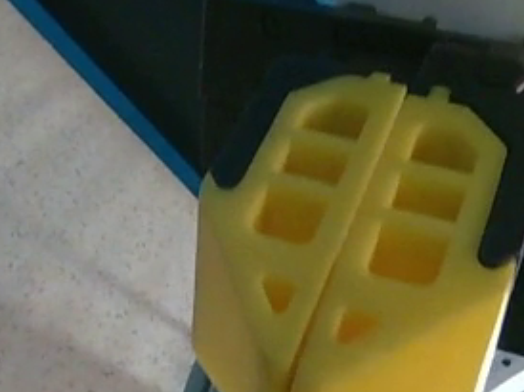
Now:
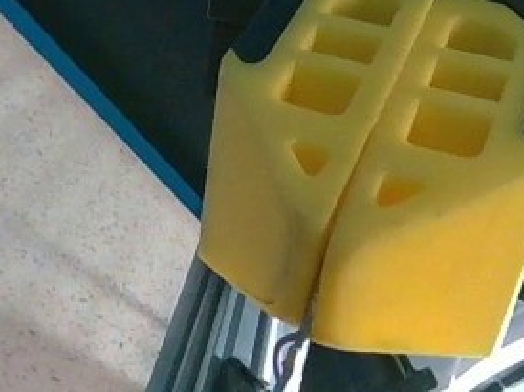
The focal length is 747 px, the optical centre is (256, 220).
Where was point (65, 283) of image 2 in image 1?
[102, 300]
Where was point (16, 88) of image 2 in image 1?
[55, 108]
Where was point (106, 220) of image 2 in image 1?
[141, 237]
